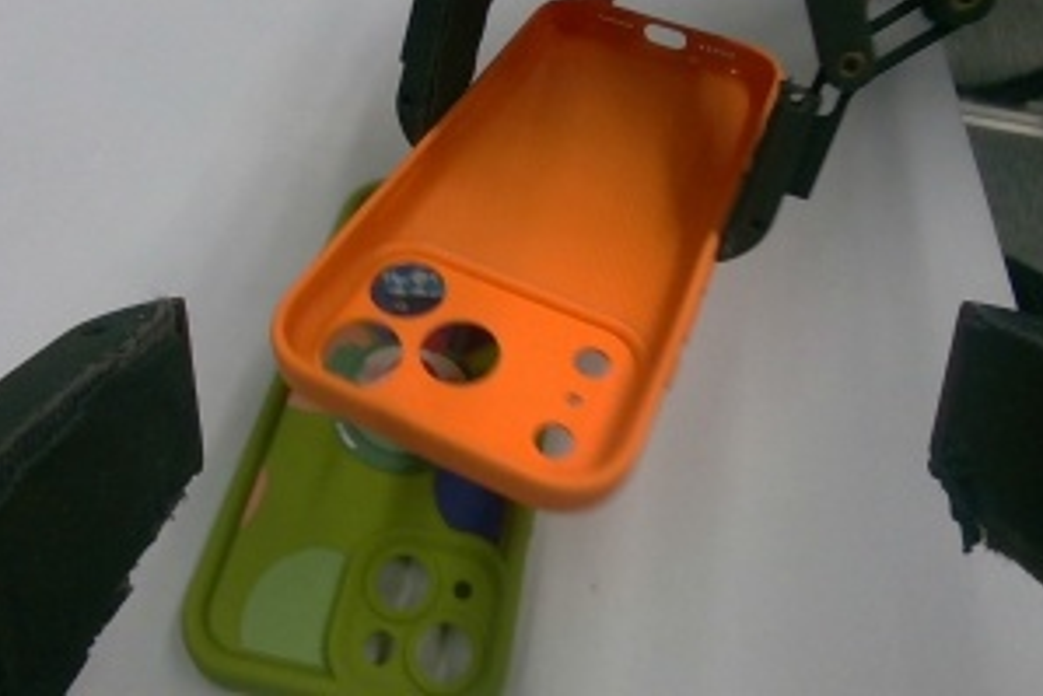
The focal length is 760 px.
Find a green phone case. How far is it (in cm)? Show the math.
Pixel: (358, 592)
Edge pixels: (219, 521), (509, 643)
Apparent size = √((509 − 219)² + (643 − 521)²) = 315 px
Real size ≈ 7.4 cm
Depth = focal length × real size / apparent size = 760 × 7.4 / 315 = 17.9 cm
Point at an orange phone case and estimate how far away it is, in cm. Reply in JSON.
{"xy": [544, 278], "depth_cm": 16.4}
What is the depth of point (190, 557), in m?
0.188
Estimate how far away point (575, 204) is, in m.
0.178
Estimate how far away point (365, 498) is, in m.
0.189
